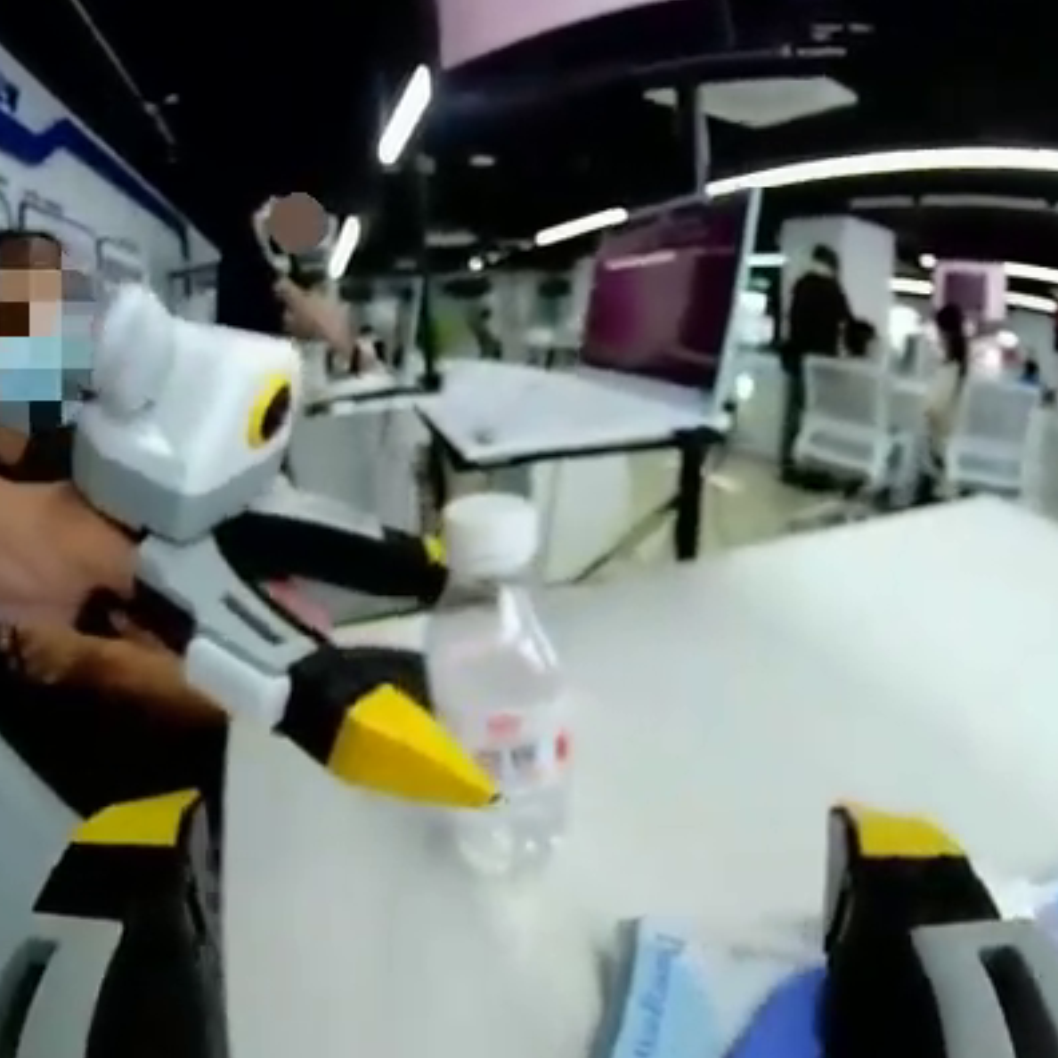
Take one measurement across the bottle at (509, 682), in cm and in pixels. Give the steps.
True size ≈ 4.6 cm
Edges: (434, 694), (558, 675)
Size in the image = √((558 - 434)² + (694 - 675)²) = 125 px
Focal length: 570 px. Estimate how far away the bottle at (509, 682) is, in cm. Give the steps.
Distance = focal length · true size / size in the image = 570 · 4.6 / 125 = 21.0 cm
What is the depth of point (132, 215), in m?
2.490
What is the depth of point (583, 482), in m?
1.861
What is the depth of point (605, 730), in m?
0.341
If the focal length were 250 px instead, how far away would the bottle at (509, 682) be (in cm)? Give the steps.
Distance = focal length · true size / size in the image = 250 · 4.6 / 125 = 9.2 cm
